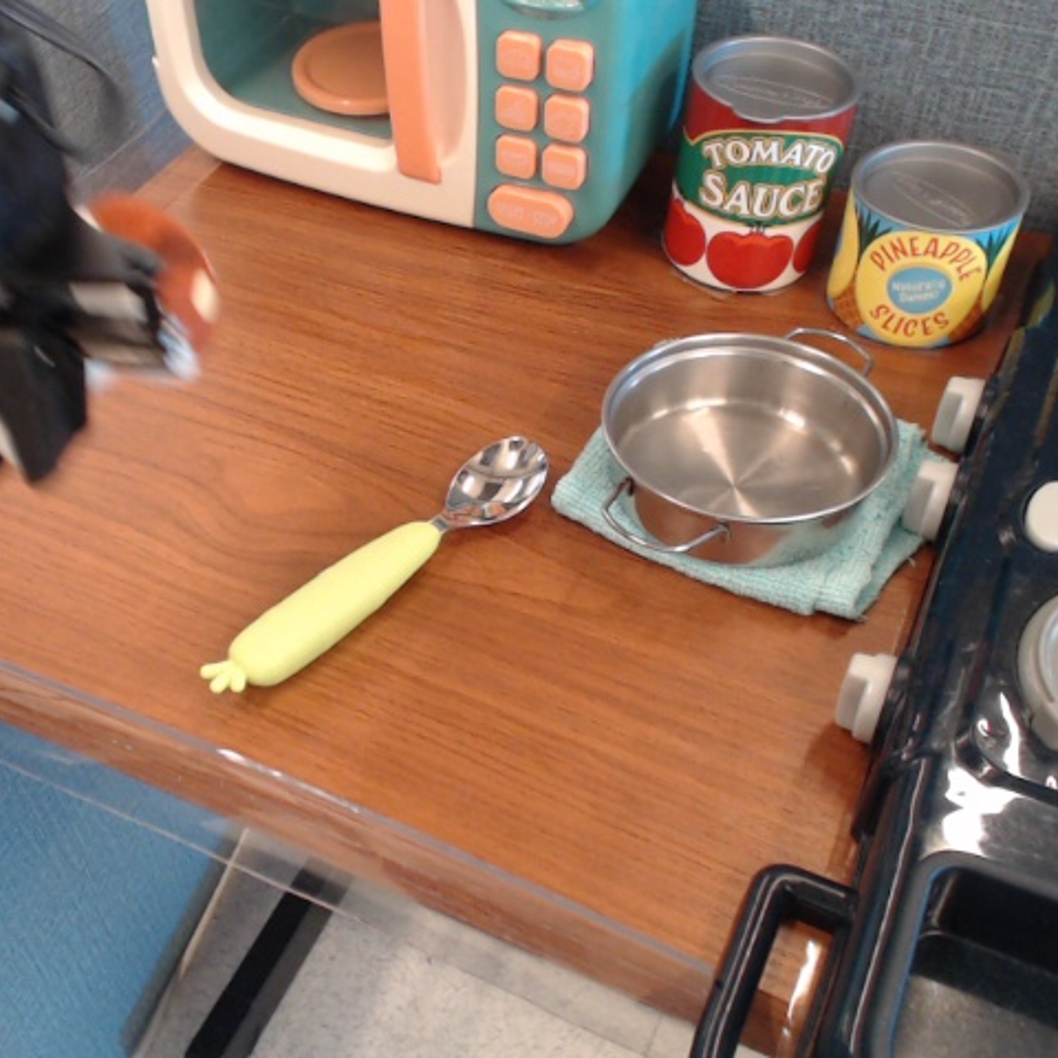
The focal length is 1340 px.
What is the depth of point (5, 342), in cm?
33.7
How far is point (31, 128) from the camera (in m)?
0.332
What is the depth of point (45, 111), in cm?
33.7
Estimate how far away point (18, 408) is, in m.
0.350
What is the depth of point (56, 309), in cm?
33.8
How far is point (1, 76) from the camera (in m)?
0.305
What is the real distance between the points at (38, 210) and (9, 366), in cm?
4.0
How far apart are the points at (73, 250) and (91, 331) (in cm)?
2.1
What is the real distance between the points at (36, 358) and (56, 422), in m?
0.021
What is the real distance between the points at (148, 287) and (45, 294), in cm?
3.3
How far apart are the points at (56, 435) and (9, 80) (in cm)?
8.9
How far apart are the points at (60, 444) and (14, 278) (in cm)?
5.0
